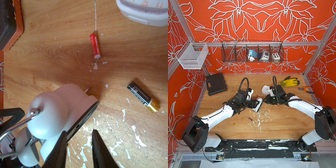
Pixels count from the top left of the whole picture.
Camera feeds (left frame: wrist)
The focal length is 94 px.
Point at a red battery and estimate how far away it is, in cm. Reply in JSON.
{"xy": [95, 46], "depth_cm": 18.3}
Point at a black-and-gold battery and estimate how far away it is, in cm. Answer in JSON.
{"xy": [143, 96], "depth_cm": 13.9}
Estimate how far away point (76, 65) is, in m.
0.23
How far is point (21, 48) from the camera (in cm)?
39.1
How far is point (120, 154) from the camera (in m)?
0.17
